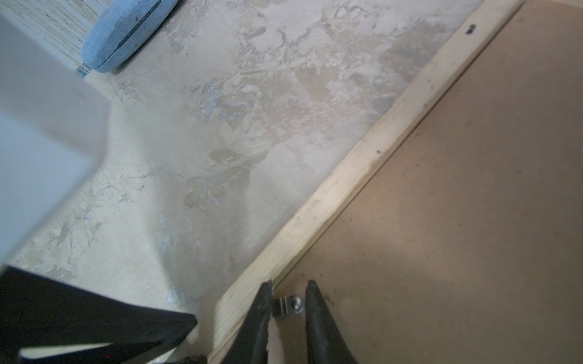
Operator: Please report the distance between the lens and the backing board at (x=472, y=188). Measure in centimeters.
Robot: Roughly 9.3 cm from the viewpoint.
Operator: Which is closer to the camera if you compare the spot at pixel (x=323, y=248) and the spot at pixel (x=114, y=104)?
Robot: the spot at pixel (x=323, y=248)
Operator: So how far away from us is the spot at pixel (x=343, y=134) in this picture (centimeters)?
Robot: Approximately 13.1 cm.
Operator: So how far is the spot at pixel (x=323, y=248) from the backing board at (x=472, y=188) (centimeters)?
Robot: I'd say 7.3 cm.
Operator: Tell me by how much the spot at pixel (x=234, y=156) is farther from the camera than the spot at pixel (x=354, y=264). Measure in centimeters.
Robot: The gap is 6.0 cm.
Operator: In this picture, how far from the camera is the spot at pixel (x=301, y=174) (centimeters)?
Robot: It's 13.3 cm away.
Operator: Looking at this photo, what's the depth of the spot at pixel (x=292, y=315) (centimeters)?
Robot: Roughly 10.3 cm from the viewpoint.
